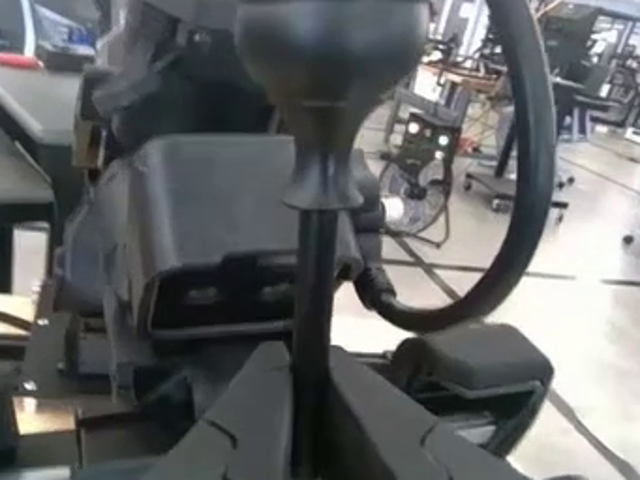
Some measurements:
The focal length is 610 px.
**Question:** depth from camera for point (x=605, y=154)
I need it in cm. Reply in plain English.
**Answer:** Relative to the camera, point (x=605, y=154) sits at a depth of 588.3 cm.

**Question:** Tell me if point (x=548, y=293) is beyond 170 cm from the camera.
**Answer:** Yes.

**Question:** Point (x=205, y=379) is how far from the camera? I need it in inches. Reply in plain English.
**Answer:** The camera is separated from point (x=205, y=379) by 6.1 in.

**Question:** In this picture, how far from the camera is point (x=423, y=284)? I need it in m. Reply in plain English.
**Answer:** The depth of point (x=423, y=284) is 3.339 m.

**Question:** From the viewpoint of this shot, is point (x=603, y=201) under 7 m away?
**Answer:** Yes.

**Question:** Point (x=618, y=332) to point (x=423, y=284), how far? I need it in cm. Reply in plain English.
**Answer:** The estimated distance from point (x=423, y=284) to point (x=618, y=332) is 102.5 cm.

